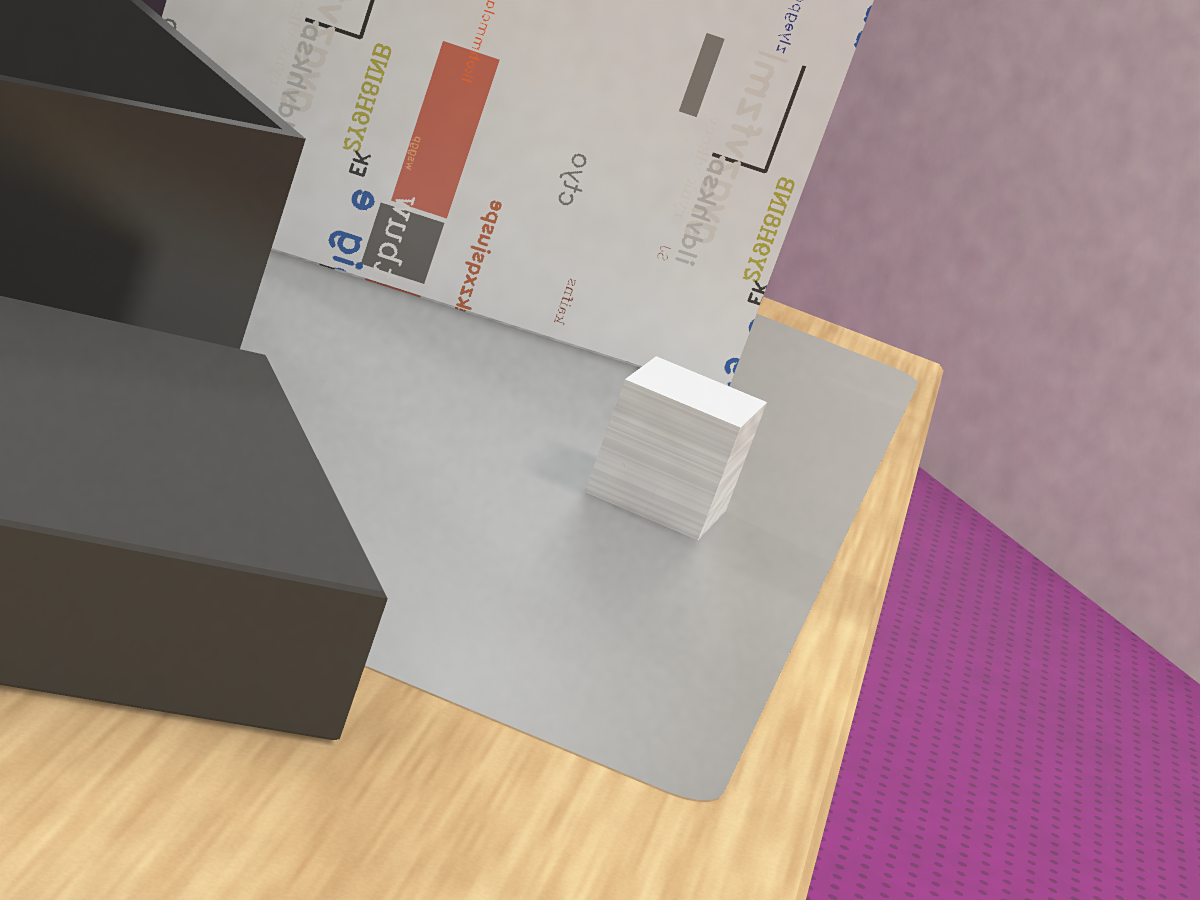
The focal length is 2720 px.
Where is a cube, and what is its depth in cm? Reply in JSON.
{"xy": [675, 447], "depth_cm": 62.2}
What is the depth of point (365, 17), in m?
0.71
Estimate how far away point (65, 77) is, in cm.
66.6
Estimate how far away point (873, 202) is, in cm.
432.9
